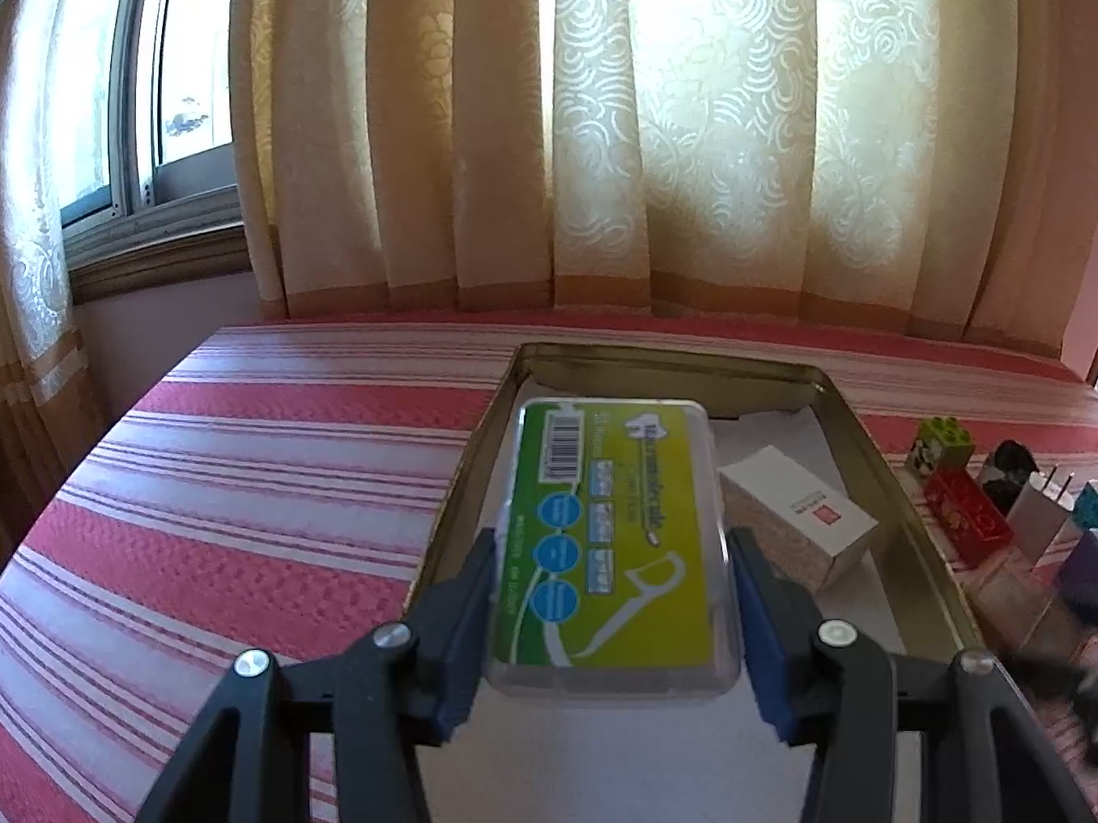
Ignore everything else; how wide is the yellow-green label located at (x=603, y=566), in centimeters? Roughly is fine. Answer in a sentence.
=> To grasp the yellow-green label located at (x=603, y=566), the gripper must open about 4 cm.
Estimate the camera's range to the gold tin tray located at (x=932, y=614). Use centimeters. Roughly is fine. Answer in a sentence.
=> The distance from the camera to the gold tin tray located at (x=932, y=614) is 16 cm.
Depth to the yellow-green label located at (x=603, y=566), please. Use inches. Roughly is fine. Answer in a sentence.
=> The yellow-green label located at (x=603, y=566) appears at a camera distance of 4 in.
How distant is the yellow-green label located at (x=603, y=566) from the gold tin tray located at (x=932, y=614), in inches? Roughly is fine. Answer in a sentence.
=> The segment joining the gold tin tray located at (x=932, y=614) and the yellow-green label located at (x=603, y=566) has a length of 6 in.
